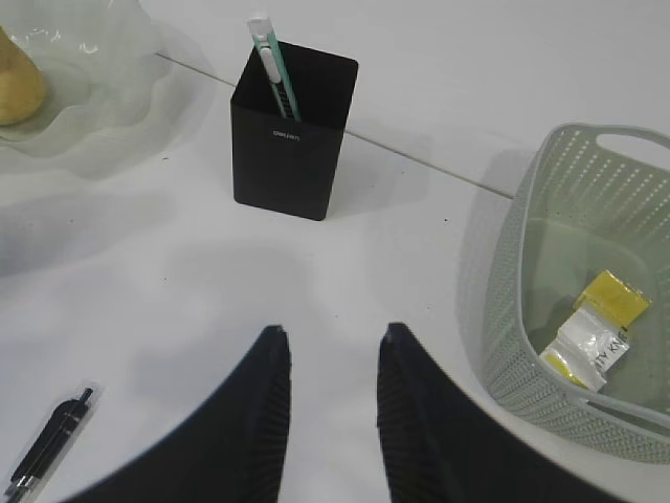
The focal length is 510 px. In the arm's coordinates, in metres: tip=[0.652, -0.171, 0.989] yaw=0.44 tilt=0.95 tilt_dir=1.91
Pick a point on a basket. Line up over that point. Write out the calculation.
Basket: pixel (555, 283)
Going straight down, the gripper lands at: (279, 451)
Gap right in the image ≈ 0.208 m
Gap up in the image ≈ 0.119 m
Image right, in the arm's axes = (cos(yaw), sin(yaw)) = (cos(0.44), sin(0.44)) = (0.905, 0.426)
Image up, in the arm's axes = (-sin(yaw), cos(yaw)) = (-0.426, 0.905)
Move = gap right × image right + gap up × image up = 0.208 × (0.905, 0.426) + 0.119 × (-0.426, 0.905) = (0.138, 0.196) m
New position = tip + move = (0.652, -0.171) + (0.138, 0.196) = (0.790, 0.025) m
Length of the move = √(0.138² + 0.196²) = 0.240 m
Lined up to begin with (within 0.02 m)? 0.240 ≥ 0.02, so no
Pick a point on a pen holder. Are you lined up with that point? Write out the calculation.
Pen holder: pixel (291, 136)
Going straight down, the gripper lands at: (279, 451)
Gap right in the image ≈ -0.002 m
Gap up in the image ≈ 0.182 m
Image right, in the arm's axes = (cos(yaw), sin(yaw)) = (cos(0.44), sin(0.44)) = (0.905, 0.426)
Image up, in the arm's axes = (-sin(yaw), cos(yaw)) = (-0.426, 0.905)
Move = gap right × image right + gap up × image up = -0.002 × (0.905, 0.426) + 0.182 × (-0.426, 0.905) = (-0.079, 0.164) m
New position = tip + move = (0.652, -0.171) + (-0.079, 0.164) = (0.573, -0.007) m
Length of the move = √((-0.079)² + 0.164²) = 0.182 m
Lined up (within 0.02 m)? 0.182 ≥ 0.02, so no
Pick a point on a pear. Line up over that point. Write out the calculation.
Pear: pixel (16, 88)
Going straight down, the gripper lands at: (279, 451)
Gap right in the image ≈ -0.207 m
Gap up in the image ≈ 0.255 m
Image right, in the arm's axes = (cos(yaw), sin(yaw)) = (cos(0.44), sin(0.44)) = (0.905, 0.426)
Image up, in the arm's axes = (-sin(yaw), cos(yaw)) = (-0.426, 0.905)
Move = gap right × image right + gap up × image up = -0.207 × (0.905, 0.426) + 0.255 × (-0.426, 0.905) = (-0.296, 0.143) m
New position = tip + move = (0.652, -0.171) + (-0.296, 0.143) = (0.356, -0.028) m
Length of the move = √((-0.296)² + 0.143²) = 0.329 m
Lined up to begin with (within 0.02 m)? 0.329 ≥ 0.02, so no
